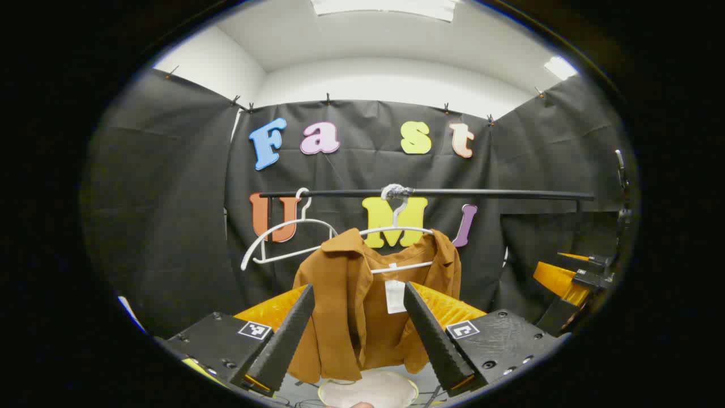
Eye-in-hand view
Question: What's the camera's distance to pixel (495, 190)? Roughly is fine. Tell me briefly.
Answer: The camera is 25 cm from pixel (495, 190).

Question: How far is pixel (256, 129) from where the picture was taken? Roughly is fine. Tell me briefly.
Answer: Roughly 88 cm from the viewpoint.

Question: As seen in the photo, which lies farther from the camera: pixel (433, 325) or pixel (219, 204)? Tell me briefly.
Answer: My answer is pixel (219, 204).

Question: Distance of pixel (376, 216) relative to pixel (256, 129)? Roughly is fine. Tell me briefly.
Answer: roughly 94 cm

